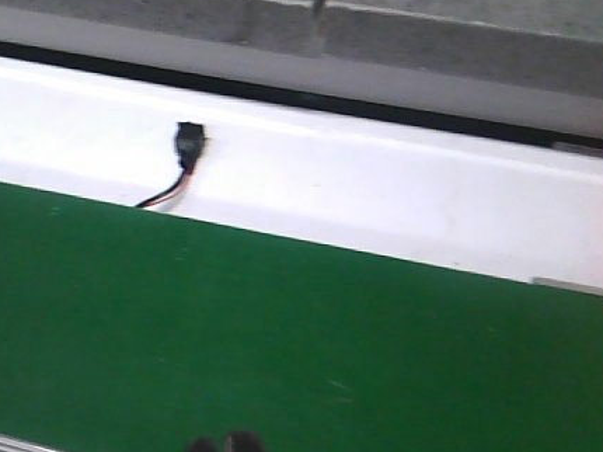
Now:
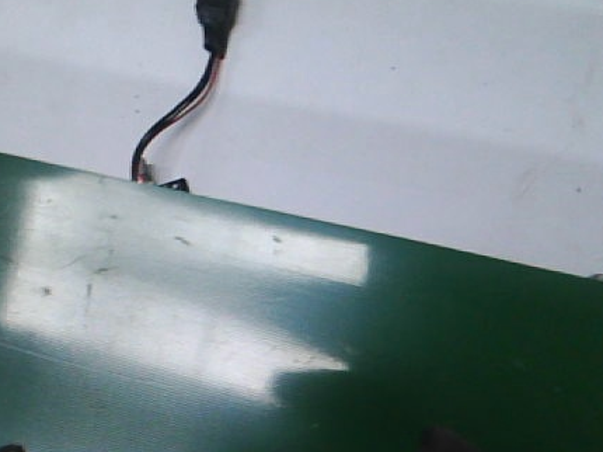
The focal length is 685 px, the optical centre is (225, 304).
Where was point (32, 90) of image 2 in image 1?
[42, 189]
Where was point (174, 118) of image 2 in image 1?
[152, 204]
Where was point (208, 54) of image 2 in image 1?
[181, 169]
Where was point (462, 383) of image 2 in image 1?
[368, 343]
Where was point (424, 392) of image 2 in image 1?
[339, 349]
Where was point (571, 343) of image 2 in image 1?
[447, 314]
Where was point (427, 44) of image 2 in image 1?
[340, 172]
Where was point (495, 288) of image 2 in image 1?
[389, 278]
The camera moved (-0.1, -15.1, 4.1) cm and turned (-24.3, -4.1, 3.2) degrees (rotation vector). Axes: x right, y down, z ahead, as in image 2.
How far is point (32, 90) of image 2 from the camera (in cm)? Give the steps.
In image 1: (42, 189)
Lens distortion: small
With the camera's turn undone = (42, 189) rotated by (24.3, 4.1, -3.2) degrees = (50, -137)
Shift in y = -137 − 90 = -227 px
Pixels from centre = -137 − 304 = -441 px
Depth = (focal length × move down − pixels from centre × move ahead) ÷ shift = (685 × (-15.1) − (-441) × 4.1) ÷ (-227) = (-10343.5 − (-1808.1)) ÷ (-227) = -8535.4 ÷ (-227) = 37.6 cm
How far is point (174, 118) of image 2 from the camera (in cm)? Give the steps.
In image 1: (152, 204)
Lens distortion: small
With the camera's turn undone = (152, 204) rotated by (24.3, 4.1, -3.2) degrees = (178, -128)
Shift in y = -128 − 118 = -246 px
Pixels from centre = -128 − 304 = -432 px
Depth = (focal length × move down − pixels from centre × move ahead) ÷ shift = (685 × (-15.1) − (-432) × 4.1) ÷ (-246) = (-10343.5 − (-1771.2)) ÷ (-246) = -8572.3 ÷ (-246) = 34.8 cm
